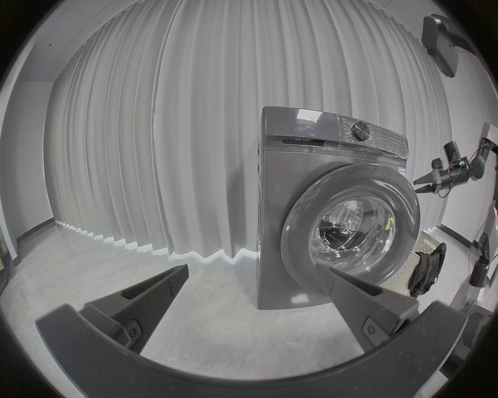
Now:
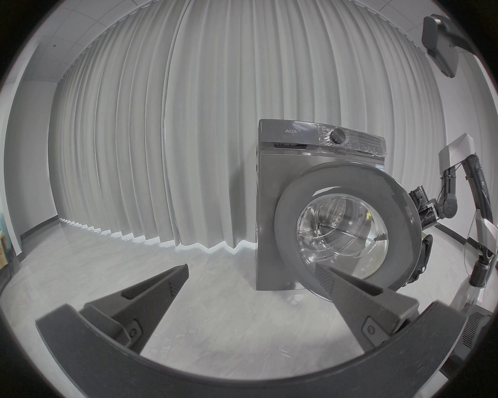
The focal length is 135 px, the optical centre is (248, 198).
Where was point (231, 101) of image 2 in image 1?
[229, 93]
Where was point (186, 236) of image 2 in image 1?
[179, 244]
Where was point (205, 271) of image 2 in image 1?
[200, 284]
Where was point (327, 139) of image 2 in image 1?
[348, 134]
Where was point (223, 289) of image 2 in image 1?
[220, 307]
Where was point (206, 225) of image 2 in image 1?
[202, 233]
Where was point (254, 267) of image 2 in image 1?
[254, 281]
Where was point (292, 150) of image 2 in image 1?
[305, 147]
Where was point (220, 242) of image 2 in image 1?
[217, 250]
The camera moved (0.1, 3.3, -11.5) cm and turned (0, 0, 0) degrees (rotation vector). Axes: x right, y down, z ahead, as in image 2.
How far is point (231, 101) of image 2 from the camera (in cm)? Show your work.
Match in image 1: (229, 93)
Lens distortion: too large to triangulate
Estimated depth ≈ 77.8 cm
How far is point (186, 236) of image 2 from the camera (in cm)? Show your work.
Match in image 1: (179, 244)
Lens distortion: too large to triangulate
Estimated depth ≈ 104.0 cm
